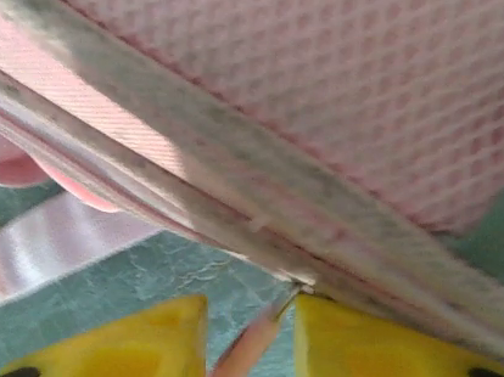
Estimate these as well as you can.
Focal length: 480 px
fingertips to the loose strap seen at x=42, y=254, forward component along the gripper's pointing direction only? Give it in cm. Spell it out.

seven centimetres

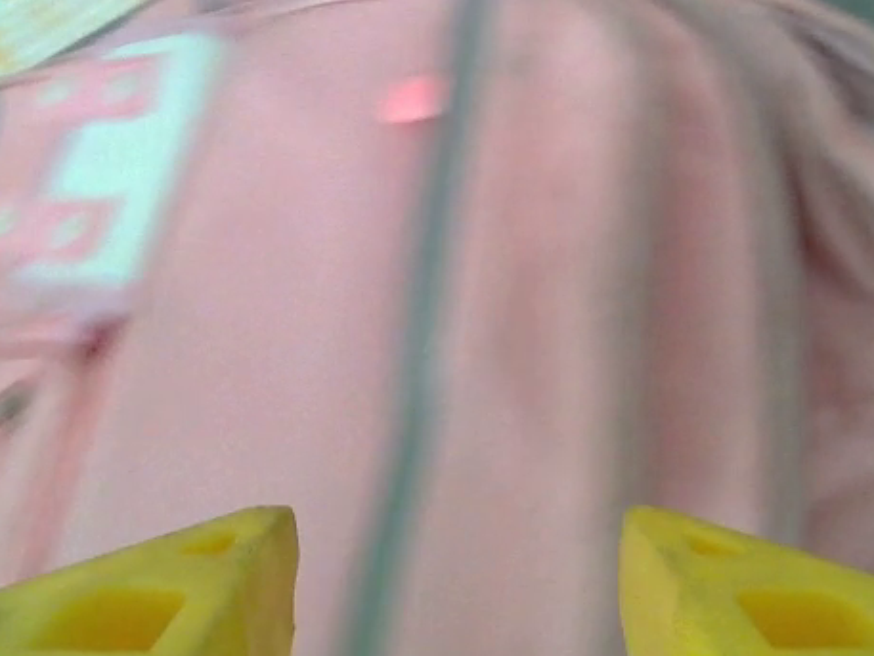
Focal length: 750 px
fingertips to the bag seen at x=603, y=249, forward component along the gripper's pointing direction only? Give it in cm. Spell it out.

eight centimetres

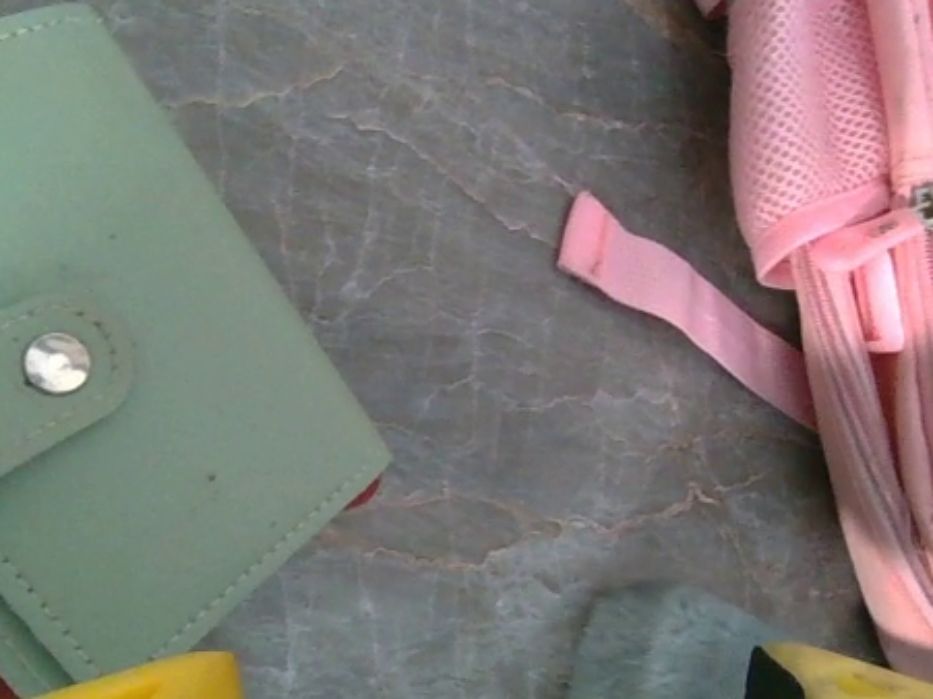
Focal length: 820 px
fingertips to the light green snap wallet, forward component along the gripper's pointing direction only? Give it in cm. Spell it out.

five centimetres

